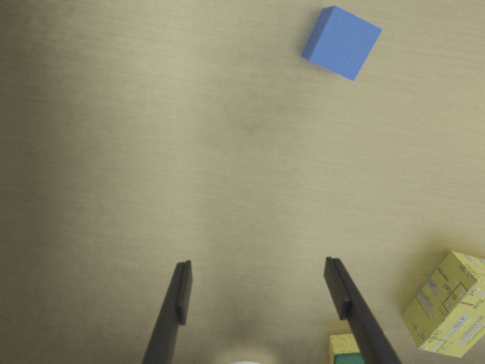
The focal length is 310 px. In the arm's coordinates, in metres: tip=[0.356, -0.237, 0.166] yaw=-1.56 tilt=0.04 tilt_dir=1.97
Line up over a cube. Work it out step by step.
Cube: pixel (340, 42)
Where the gripper would land: (252, 157)
Offset right in the picture ≈ 0.053 m
Offset up in the picture ≈ 0.090 m
Picture right, in the arm's axes = (cos(yaw), sin(yaw)) = (cos(-1.56), sin(-1.56)) = (0.011, -1.000)
Picture up, in the arm's axes = (-sin(yaw), cos(yaw)) = (1.000, 0.011)
Move = offset right × picture right + offset up × picture up = 0.053 × (0.011, -1.000) + 0.090 × (1.000, 0.011) = (0.091, -0.052) m
New position = tip + move = (0.356, -0.237) + (0.091, -0.052) = (0.447, -0.289) m
Length of the move = √(0.091² + (-0.052)²) = 0.105 m
Lined up to begin with (within 0.02 m)? 0.105 ≥ 0.02, so no
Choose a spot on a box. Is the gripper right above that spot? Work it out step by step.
Box: pixel (449, 307)
Where the gripper would land: (252, 157)
Offset right in the picture ≈ 0.186 m
Offset up in the picture ≈ -0.138 m
Picture right, in the arm's axes = (cos(yaw), sin(yaw)) = (cos(-1.56), sin(-1.56)) = (0.011, -1.000)
Picture up, in the arm's axes = (-sin(yaw), cos(yaw)) = (1.000, 0.011)
Move = offset right × picture right + offset up × picture up = 0.186 × (0.011, -1.000) + (-0.138) × (1.000, 0.011) = (-0.136, -0.188) m
New position = tip + move = (0.356, -0.237) + (-0.136, -0.188) = (0.220, -0.425) m
Length of the move = √((-0.136)² + (-0.188)²) = 0.232 m
Lined up (within 0.02 m)? 0.232 ≥ 0.02, so no
